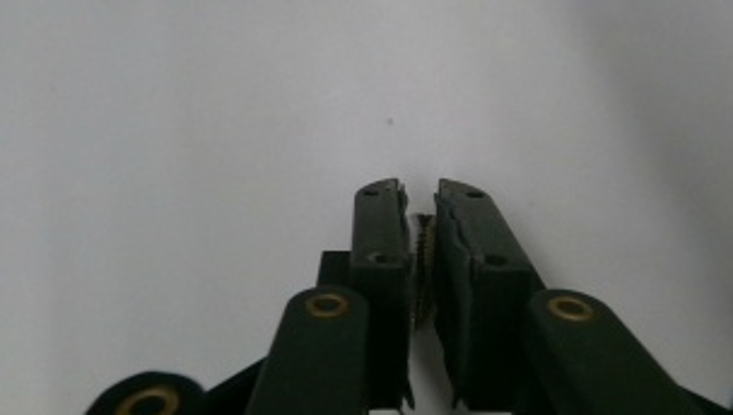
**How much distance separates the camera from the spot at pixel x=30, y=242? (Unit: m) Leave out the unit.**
0.131

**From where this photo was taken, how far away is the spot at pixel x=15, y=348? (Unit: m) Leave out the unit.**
0.123

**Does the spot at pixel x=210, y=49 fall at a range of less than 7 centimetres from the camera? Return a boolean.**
false

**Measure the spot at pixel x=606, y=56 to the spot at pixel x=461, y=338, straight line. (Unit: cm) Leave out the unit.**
8.5

